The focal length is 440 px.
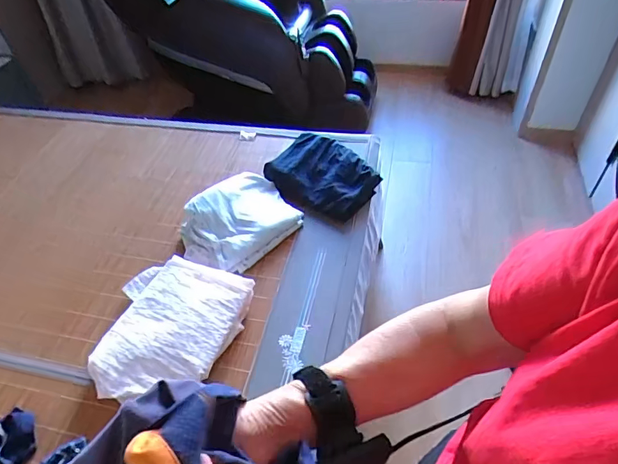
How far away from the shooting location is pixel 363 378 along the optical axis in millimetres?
385

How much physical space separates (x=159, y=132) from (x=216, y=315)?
0.784 m

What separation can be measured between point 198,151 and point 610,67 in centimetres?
216.7

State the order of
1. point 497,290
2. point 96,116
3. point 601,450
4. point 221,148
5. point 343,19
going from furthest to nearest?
1. point 343,19
2. point 96,116
3. point 221,148
4. point 497,290
5. point 601,450

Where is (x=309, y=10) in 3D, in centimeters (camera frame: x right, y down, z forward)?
(0.2, -133.3, 263.5)

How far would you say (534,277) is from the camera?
31.5 centimetres

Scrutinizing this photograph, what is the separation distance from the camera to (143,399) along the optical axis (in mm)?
303

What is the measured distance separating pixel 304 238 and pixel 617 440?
0.952m

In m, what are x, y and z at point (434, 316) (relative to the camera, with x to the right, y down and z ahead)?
(0.117, 0.078, 0.408)

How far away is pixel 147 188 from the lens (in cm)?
131.4

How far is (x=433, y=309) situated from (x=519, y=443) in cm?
17.0

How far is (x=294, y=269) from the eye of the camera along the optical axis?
1.072 m

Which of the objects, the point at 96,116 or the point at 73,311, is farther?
the point at 96,116

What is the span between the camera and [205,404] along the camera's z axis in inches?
11.30

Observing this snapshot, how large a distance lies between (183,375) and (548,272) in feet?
2.381

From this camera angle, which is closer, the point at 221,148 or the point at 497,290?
the point at 497,290

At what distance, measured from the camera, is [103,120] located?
1.630 m

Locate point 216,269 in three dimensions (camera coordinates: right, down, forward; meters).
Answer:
(-0.217, 0.087, 1.020)

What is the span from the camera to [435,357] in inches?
15.39

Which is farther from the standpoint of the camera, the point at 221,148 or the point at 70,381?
the point at 221,148

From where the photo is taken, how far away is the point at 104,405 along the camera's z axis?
86.2 cm

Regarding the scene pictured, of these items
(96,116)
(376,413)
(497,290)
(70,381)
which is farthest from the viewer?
(96,116)

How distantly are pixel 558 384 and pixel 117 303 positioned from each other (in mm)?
996
